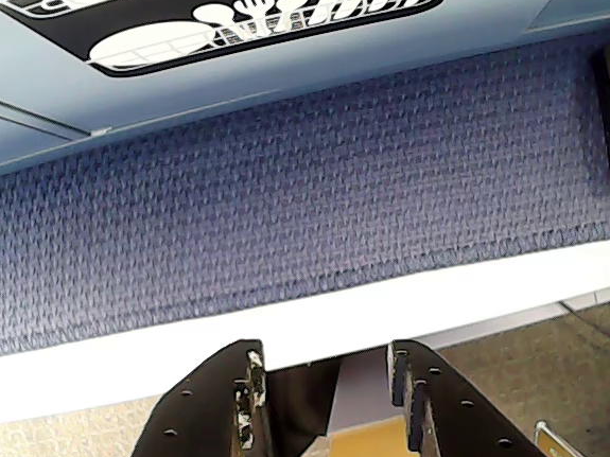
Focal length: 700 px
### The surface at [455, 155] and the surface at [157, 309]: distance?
Somewhere around 14.7 centimetres.

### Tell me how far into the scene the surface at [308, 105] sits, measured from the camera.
29.4 centimetres from the camera.

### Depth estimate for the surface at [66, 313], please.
About 31.2 centimetres.

